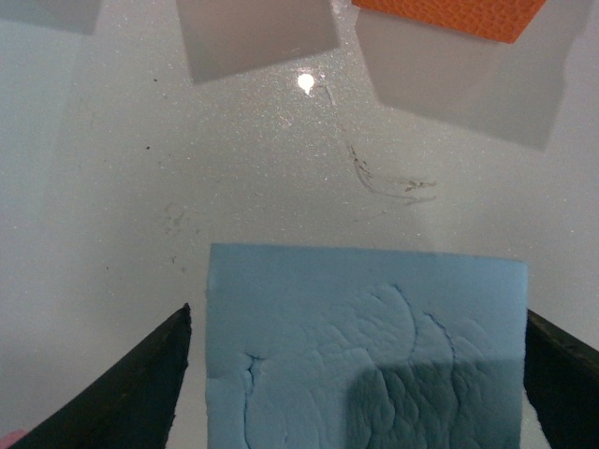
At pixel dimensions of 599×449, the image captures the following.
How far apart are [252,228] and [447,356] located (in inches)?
3.42

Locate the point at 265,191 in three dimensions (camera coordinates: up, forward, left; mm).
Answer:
(14, 139, 13)

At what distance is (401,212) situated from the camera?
0.13m

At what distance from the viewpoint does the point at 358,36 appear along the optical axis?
139mm

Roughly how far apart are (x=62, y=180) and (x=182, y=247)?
0.06 metres

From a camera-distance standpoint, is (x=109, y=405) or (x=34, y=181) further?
(x=34, y=181)

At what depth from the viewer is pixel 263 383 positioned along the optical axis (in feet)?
0.23

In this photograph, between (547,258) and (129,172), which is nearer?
(547,258)

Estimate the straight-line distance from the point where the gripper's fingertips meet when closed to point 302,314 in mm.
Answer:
32

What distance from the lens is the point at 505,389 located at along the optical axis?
0.224 feet

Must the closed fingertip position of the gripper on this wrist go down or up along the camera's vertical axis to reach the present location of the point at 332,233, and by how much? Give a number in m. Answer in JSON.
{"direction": "up", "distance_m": 0.021}

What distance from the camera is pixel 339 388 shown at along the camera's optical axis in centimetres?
6.9

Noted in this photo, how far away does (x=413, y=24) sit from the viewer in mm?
137

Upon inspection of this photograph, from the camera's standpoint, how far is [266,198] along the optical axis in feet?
0.46

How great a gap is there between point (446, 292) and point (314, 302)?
2.4 centimetres

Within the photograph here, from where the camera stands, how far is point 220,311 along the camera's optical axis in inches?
2.82

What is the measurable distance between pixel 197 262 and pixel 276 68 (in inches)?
3.15

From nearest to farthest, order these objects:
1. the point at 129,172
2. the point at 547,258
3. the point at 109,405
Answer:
1. the point at 109,405
2. the point at 547,258
3. the point at 129,172

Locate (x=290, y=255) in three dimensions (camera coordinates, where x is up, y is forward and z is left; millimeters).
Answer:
(-5, 71, 2)

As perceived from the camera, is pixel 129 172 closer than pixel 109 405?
No

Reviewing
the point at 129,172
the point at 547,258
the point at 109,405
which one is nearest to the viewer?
the point at 109,405

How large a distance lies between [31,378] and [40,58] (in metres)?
0.13

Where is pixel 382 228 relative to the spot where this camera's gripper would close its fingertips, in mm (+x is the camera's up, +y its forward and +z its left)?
(23, 32, -21)

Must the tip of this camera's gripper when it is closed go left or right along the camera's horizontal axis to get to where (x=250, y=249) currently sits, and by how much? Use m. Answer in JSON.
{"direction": "left", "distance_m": 0.018}

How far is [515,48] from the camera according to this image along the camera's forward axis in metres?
0.13

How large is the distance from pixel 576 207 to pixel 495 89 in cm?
4.9

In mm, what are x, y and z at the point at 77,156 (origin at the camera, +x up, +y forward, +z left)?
(30, 151, 91)
